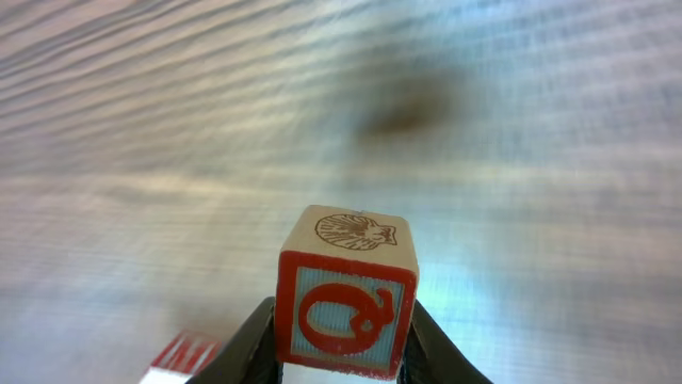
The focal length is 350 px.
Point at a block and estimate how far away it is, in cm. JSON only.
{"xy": [348, 270], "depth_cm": 7.2}
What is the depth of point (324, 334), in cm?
7.5
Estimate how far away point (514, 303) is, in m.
0.156
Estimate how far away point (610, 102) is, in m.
0.125
